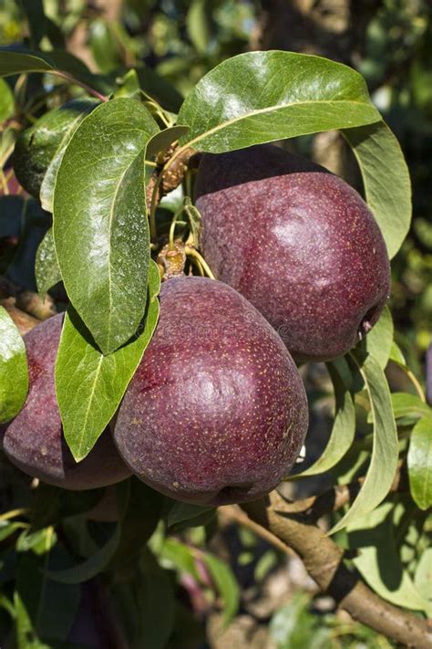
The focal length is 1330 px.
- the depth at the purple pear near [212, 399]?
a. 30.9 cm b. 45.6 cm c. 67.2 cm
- b.
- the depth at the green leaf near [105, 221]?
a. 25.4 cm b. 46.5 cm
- b.
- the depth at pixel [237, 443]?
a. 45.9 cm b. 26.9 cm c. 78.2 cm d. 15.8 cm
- a.
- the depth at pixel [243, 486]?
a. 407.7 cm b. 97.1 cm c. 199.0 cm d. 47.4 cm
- d.
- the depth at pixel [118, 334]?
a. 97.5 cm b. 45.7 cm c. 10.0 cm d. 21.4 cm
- b.
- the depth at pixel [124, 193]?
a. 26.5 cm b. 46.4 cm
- b.
